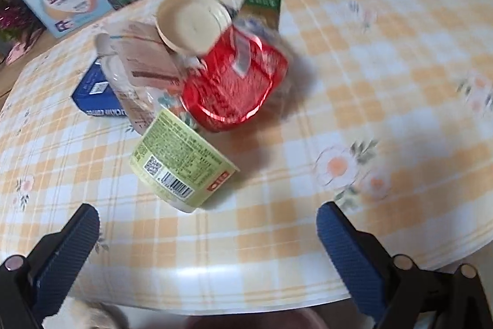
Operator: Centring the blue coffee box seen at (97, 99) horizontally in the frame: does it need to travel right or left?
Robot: right
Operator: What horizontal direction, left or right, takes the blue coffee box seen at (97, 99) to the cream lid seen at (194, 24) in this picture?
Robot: right
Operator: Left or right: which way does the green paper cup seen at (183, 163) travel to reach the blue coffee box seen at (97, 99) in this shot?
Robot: left
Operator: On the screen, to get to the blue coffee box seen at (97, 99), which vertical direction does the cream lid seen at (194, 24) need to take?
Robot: down
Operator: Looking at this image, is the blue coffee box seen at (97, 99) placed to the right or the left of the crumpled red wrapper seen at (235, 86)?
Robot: left
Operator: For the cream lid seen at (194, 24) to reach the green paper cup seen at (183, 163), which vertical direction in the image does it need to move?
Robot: down
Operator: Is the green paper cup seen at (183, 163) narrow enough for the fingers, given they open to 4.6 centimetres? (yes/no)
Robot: no
